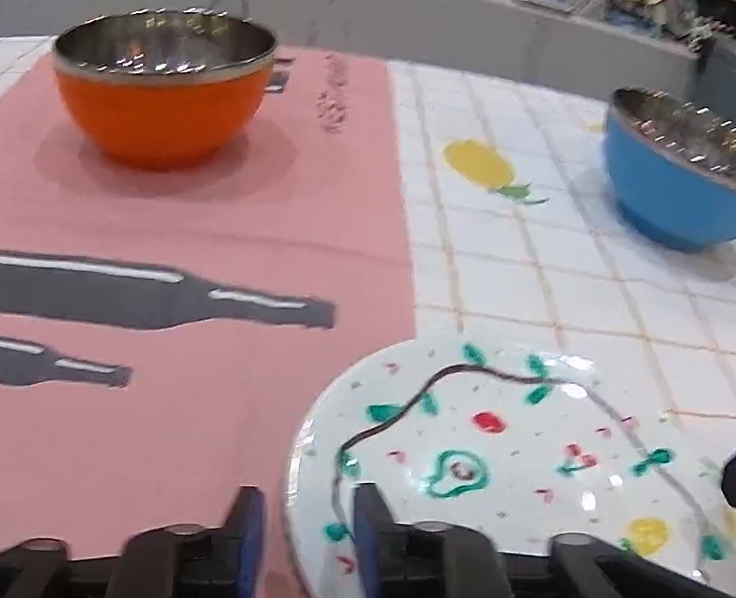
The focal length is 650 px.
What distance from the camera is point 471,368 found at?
23.1cm

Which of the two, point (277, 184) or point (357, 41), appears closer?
point (277, 184)

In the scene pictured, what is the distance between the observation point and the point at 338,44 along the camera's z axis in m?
1.488

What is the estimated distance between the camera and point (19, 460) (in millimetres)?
194

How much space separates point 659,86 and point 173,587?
1798 millimetres

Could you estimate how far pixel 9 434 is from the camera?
20.2 centimetres

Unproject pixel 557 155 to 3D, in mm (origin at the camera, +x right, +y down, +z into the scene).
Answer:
(143, -108, 465)

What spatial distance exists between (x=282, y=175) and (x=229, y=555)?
0.295 meters

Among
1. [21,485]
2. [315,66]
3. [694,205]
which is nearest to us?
[21,485]

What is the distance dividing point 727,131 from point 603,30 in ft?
4.137

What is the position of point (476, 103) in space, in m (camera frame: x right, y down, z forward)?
(0.092, -0.163, 0.520)

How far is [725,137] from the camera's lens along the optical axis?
15.77 inches

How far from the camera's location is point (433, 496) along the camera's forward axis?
192mm

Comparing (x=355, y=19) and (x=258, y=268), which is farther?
(x=355, y=19)

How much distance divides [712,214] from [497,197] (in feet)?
0.437

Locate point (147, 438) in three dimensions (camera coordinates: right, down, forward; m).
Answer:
(-0.076, 0.048, 0.213)

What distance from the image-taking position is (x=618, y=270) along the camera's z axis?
1.162ft

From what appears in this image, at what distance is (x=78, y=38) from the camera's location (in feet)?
1.117

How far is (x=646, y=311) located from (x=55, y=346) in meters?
0.290

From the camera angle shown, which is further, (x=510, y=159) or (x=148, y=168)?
(x=510, y=159)

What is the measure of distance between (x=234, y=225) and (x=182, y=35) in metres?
0.148

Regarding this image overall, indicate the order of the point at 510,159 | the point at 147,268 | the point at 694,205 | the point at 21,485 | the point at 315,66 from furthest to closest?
the point at 315,66
the point at 510,159
the point at 694,205
the point at 147,268
the point at 21,485

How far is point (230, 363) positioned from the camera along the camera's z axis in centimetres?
24.8
